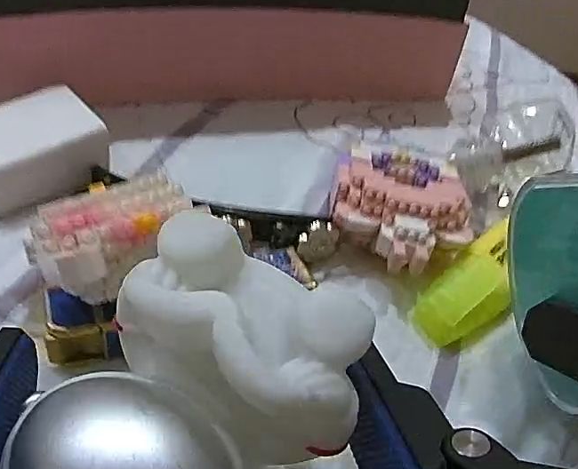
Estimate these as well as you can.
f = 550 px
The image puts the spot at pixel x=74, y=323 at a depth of 5.3 inches.
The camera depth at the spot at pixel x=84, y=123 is 7.3 inches.
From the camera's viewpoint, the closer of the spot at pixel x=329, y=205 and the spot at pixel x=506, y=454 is the spot at pixel x=506, y=454.
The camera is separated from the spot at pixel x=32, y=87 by 8.3 inches.
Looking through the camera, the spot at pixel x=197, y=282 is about 3.7 inches away.
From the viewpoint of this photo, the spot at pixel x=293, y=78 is 9.8 inches away.
